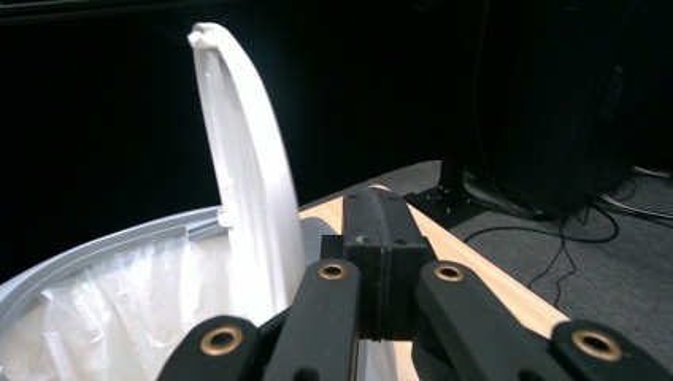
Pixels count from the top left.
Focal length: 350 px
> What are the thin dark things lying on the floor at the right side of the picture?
They are black cables.
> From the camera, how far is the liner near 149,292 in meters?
0.23 metres
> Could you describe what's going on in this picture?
A black gripper with brass-coloured rings at its joints reaches in from the bottom, over a light wooden surface. To its left is a rounded container with a grey rim, a translucent plastic bag inside and a white lid standing upright. Behind them are dark panels and a grey carpet with black cables on it.
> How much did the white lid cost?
Can't tell from the photo.
